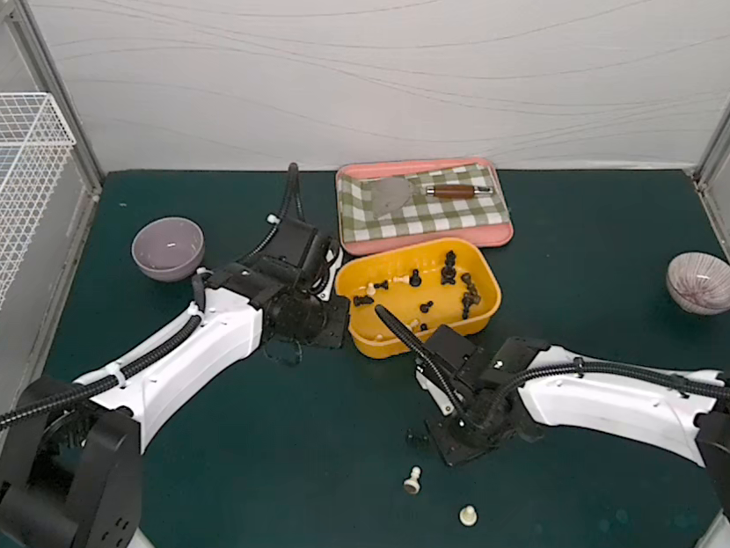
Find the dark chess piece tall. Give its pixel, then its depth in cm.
(470, 295), 105.1 cm
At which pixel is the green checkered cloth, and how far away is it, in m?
(418, 215), 1.170 m
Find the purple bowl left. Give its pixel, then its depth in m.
(170, 248), 1.078 m
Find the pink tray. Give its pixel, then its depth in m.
(380, 207), 1.176 m
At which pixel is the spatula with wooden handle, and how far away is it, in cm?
(388, 193), 119.2 cm
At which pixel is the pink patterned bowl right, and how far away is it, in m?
(698, 282), 1.060 m
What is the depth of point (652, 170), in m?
1.263
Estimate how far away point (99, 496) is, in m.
0.441
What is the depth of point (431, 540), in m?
0.847
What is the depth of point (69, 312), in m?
1.040
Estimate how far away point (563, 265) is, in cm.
103.7
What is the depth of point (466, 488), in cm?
85.7
